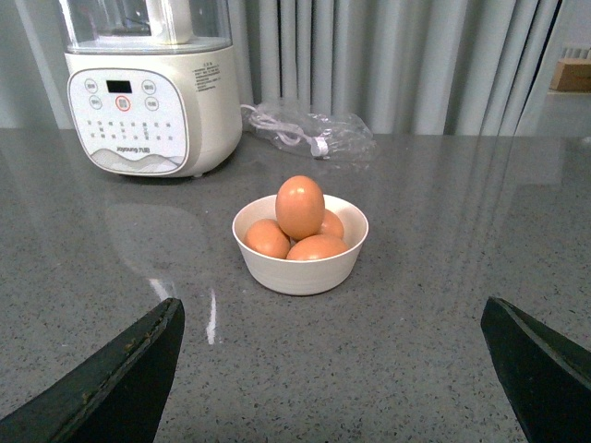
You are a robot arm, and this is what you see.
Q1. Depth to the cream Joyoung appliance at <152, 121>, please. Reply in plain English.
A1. Its depth is about 450 mm.

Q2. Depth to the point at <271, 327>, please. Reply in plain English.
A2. Its depth is about 284 mm.

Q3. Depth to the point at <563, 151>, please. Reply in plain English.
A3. Its depth is about 625 mm.

